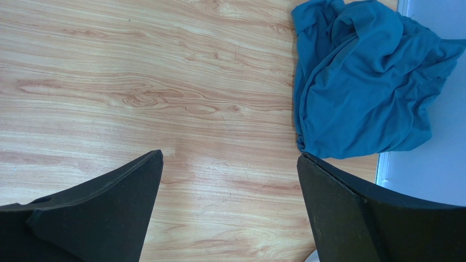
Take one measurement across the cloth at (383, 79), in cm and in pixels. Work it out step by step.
True size ≈ 21.4 cm
Edge pixels: (295, 79), (445, 79)
Size in the image = 445 - 295 = 150 px
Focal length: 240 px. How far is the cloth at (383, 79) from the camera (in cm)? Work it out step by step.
Distance from the camera = focal length · true size / size in the image = 240 · 21.4 / 150 = 34.2 cm
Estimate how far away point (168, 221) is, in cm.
34.1
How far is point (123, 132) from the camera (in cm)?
32.6
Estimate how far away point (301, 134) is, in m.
0.362
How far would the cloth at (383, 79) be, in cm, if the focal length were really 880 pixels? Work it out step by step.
Distance from the camera = focal length · true size / size in the image = 880 · 21.4 / 150 = 125.5 cm
